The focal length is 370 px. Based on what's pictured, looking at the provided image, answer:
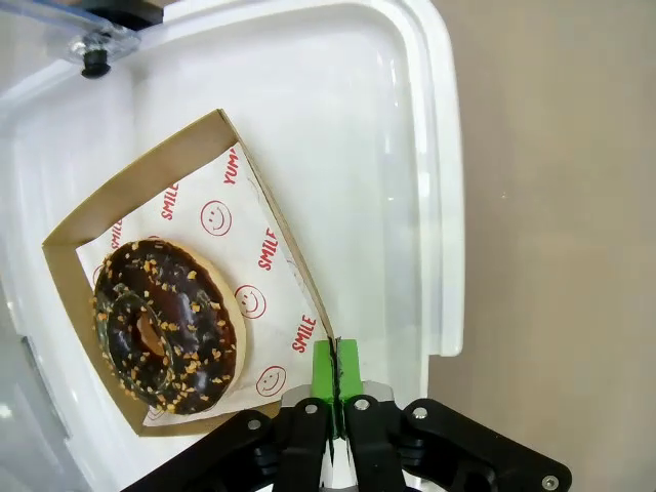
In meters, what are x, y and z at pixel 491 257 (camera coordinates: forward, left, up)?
(0.176, -0.084, -0.004)

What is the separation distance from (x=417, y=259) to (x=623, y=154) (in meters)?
0.136

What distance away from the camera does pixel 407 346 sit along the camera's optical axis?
0.577 feet

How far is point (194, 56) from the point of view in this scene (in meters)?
0.158

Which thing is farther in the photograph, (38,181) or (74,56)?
(38,181)

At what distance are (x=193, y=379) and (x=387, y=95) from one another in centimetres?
15.4

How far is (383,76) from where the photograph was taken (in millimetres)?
151

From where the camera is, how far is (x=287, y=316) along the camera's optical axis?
6.85 inches

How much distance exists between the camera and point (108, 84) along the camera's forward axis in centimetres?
17.1

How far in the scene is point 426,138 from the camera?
0.142m

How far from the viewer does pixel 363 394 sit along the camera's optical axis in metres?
0.108

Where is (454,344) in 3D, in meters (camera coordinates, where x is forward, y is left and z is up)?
(0.160, -0.059, -0.044)

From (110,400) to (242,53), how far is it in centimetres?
25.5

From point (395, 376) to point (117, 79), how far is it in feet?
0.734

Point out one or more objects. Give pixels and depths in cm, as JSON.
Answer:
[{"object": "chocolate donut", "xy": [169, 326], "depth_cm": 15.2}, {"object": "shallow brown cardboard tray", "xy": [272, 215], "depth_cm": 16.9}]

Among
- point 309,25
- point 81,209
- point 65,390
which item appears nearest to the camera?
point 309,25

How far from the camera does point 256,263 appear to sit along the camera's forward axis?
0.562ft

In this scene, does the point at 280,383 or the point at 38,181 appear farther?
the point at 38,181
